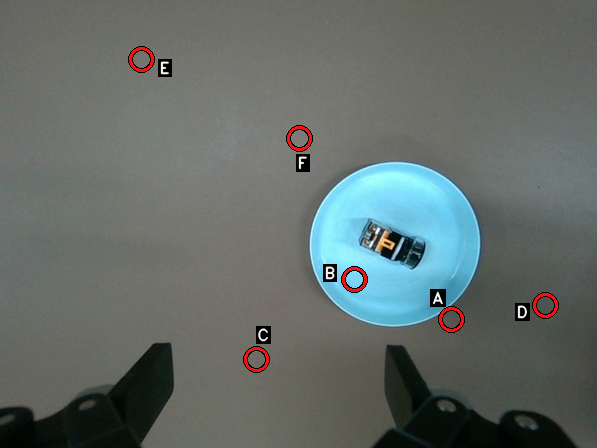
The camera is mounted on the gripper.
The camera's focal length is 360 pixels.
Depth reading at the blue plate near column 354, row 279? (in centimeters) About 42.6cm from the camera.
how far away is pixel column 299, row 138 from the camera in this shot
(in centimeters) 41.5cm.
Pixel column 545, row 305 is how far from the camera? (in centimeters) Approximately 40.8cm.
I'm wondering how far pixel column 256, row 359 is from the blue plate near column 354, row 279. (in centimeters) Approximately 16.4cm.
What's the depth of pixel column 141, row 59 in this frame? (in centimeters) Roughly 42.4cm.
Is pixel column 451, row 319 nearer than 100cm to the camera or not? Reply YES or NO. YES.
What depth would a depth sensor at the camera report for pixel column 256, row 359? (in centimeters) The depth is 45.7cm.
